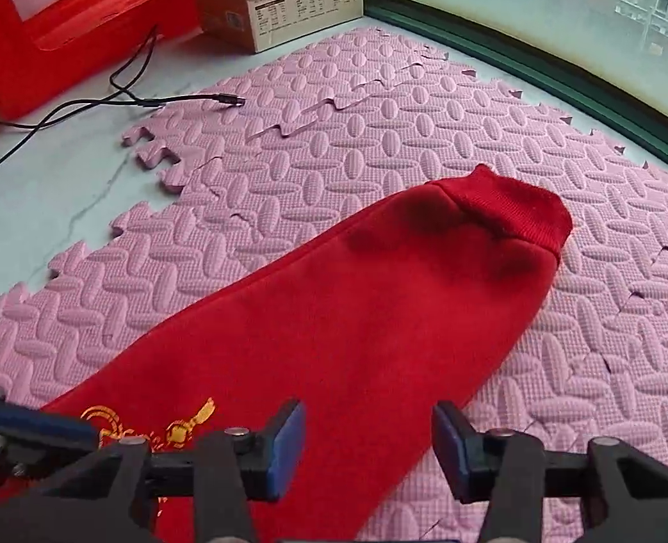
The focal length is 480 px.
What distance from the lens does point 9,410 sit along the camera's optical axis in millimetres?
148

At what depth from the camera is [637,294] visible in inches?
9.74

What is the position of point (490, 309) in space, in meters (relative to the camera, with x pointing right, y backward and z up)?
(0.077, -0.224, -0.018)

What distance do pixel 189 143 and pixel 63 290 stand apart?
0.16 m

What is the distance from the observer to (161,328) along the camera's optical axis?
0.756 feet

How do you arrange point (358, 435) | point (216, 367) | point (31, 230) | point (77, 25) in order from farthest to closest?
point (77, 25) → point (31, 230) → point (216, 367) → point (358, 435)

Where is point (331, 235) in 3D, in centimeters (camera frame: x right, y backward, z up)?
(-0.2, -27.2, 2.0)

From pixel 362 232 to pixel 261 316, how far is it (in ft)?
0.24

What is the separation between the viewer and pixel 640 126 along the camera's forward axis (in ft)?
1.20

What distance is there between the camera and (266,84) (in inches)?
16.99

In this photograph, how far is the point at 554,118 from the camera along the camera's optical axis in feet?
1.22

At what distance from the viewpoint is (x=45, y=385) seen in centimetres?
23.5

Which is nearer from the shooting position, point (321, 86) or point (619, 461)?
point (619, 461)

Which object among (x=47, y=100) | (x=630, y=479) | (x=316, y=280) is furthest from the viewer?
(x=47, y=100)

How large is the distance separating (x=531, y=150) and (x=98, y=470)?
35.0 centimetres

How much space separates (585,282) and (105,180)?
37.6cm

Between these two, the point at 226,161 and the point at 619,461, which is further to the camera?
the point at 226,161

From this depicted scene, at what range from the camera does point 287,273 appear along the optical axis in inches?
10.15

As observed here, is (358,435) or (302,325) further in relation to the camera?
(302,325)

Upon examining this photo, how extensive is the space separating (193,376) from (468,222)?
0.547ft

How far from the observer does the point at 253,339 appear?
0.23 metres

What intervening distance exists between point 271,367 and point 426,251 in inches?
4.13

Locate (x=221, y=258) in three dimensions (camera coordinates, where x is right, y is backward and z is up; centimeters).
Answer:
(-6.9, -28.8, 0.8)
